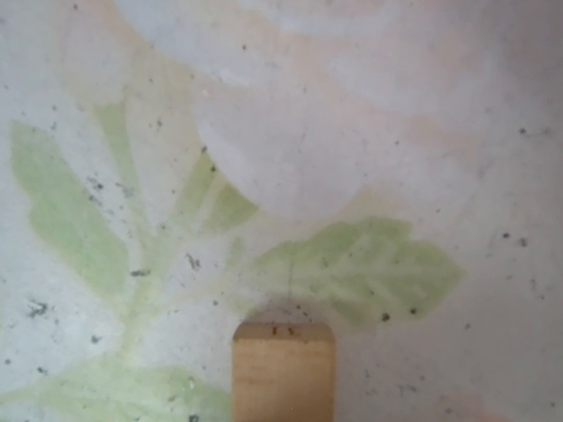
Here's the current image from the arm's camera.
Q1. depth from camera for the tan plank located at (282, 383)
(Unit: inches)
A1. 3.1 in

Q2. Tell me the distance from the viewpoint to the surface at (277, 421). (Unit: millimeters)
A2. 78 mm

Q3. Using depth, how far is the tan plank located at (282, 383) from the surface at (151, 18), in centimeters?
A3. 8.6 cm

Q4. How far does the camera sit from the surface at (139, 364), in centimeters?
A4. 9.6 cm

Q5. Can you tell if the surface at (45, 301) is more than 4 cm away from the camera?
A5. yes

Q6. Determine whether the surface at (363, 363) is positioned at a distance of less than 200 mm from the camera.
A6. yes

